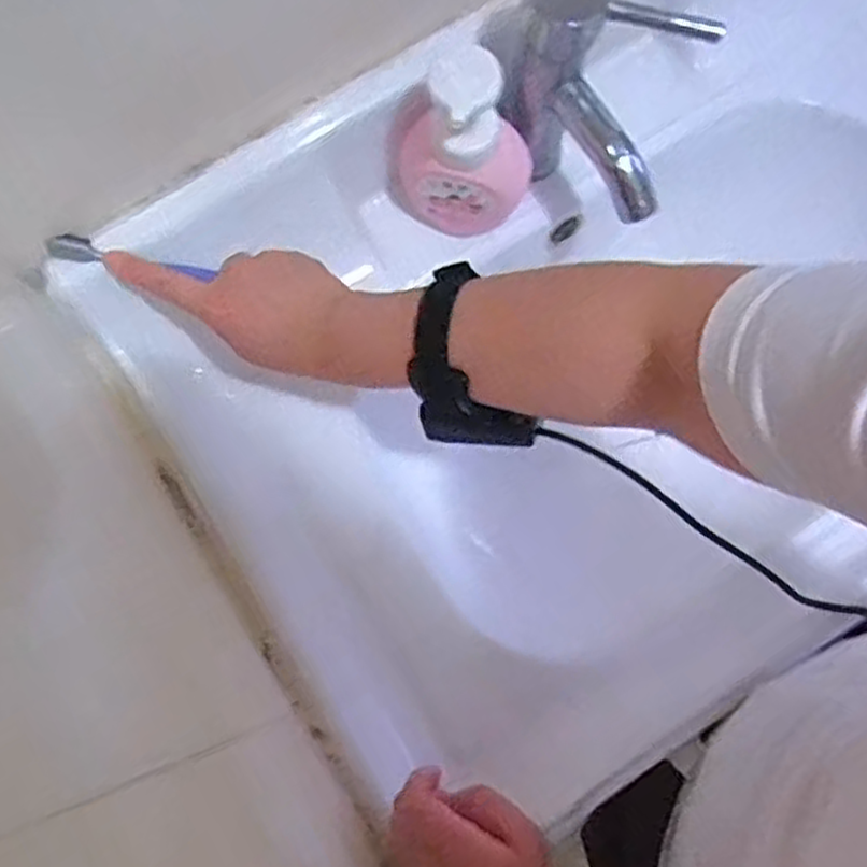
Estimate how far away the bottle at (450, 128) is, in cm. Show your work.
Edges: (468, 44), (468, 237)
Actual size ≈ 13.1 cm
Size in the image = 237 - 44 = 193 px
Focal length ≈ 810 px
Distance from the camera = focal length × actual size / size in the image = 810 × 13.1 / 193 = 55.0 cm
